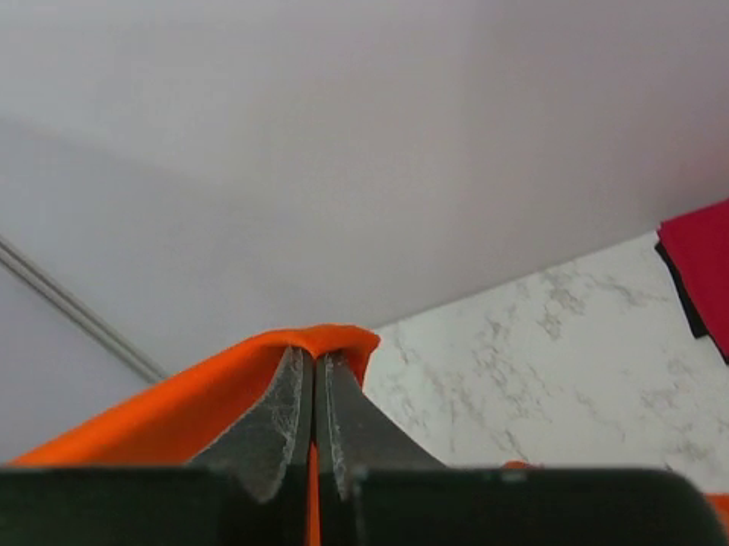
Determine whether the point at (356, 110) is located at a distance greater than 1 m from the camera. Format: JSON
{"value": false}
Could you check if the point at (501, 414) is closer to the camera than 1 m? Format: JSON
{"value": true}
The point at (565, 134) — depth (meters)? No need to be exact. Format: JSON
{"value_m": 0.75}
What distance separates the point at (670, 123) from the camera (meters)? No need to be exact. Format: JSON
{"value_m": 0.73}
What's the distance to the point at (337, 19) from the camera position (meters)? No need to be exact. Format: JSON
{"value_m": 0.68}
